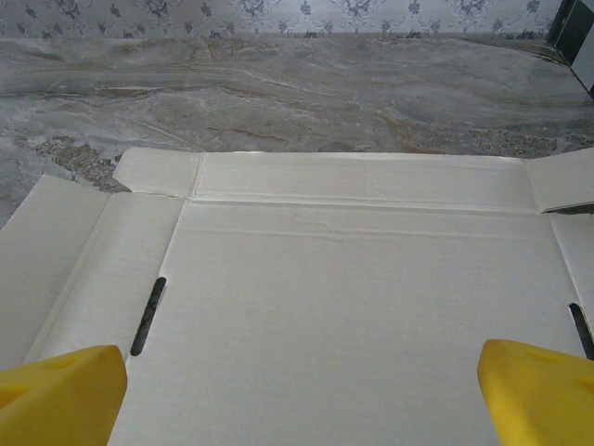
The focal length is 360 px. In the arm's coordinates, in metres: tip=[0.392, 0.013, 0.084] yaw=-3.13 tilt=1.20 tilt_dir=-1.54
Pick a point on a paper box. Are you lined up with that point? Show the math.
Paper box: pixel (341, 285)
Spot straight below the gripper: (312, 430)
Offset right in the image ≈ 0.017 m
Offset up in the image ≈ 0.066 m
Image right, in the arm's axes = (cos(yaw), sin(yaw)) = (cos(-3.13), sin(-3.13)) = (-1.000, -0.012)
Image up, in the arm's axes = (-sin(yaw), cos(yaw)) = (0.012, -1.000)
Move = offset right × image right + offset up × image up = 0.017 × (-1.000, -0.012) + 0.066 × (0.012, -1.000) = (-0.016, -0.066) m
New position = tip + move = (0.392, 0.013) + (-0.016, -0.066) = (0.376, -0.053) m
Length of the move = √((-0.016)² + (-0.066)²) = 0.068 m
Lined up (within 0.02 m)? 0.068 ≥ 0.02, so no
